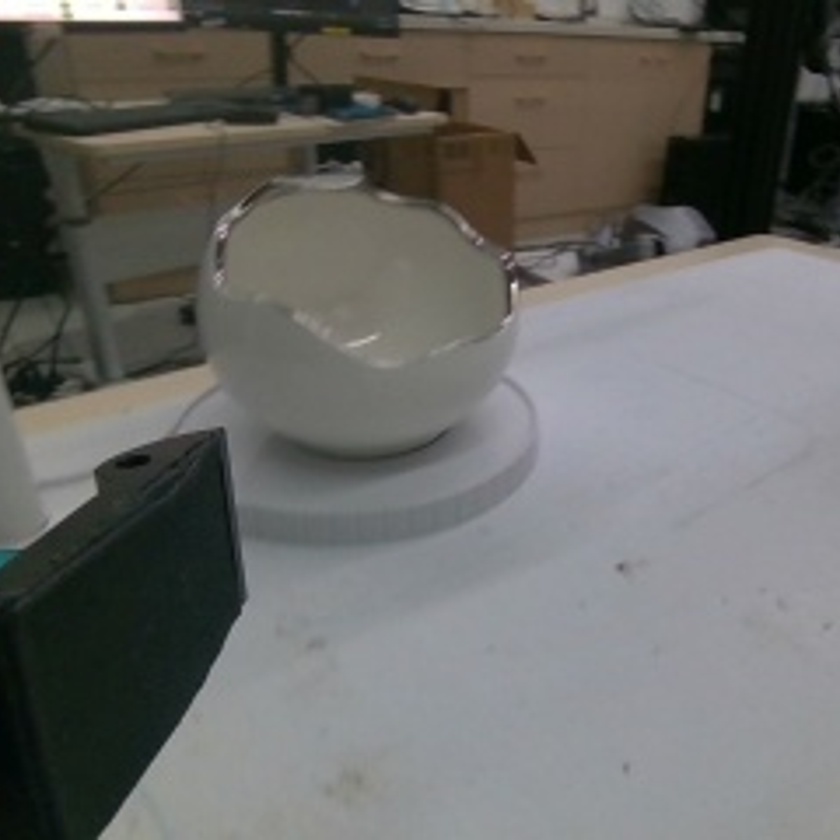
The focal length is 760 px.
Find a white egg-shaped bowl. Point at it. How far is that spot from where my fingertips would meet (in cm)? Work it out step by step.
Where the fingertips would meet: pixel (590, 470), depth ≈ 11.4 cm
White egg-shaped bowl: pixel (358, 302), depth ≈ 36.7 cm
Ahead = object depth - fingertip depth = 36.7 - 11.4 = 25.3 cm
Right of the fingertips ≈ -9.0 cm
Down from the fingertips ≈ -6.4 cm
Total distance = √(ahead² + right² + down²) = √(25.3² + (-9.0)² + (-6.4)²) = 27.6 cm
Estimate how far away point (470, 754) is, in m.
0.214
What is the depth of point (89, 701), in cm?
6.1
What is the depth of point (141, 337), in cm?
207.4
